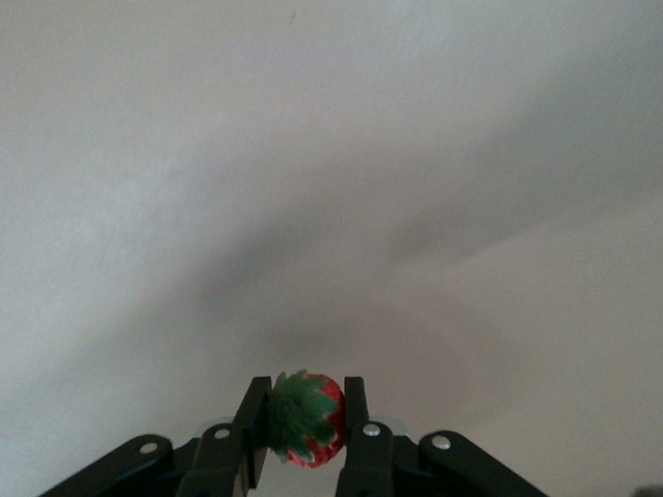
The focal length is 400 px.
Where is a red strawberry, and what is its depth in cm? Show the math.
Pixel: (309, 418)
Opposite edges: (306, 371), (306, 466)
Size in the image = 466 − 371 = 95 px
Actual size ≈ 3.2 cm
Distance = focal length × actual size / size in the image = 400 × 3.2 / 95 = 13.5 cm
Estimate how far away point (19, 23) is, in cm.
21.2
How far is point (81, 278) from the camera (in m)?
0.272
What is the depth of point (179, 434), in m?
0.324
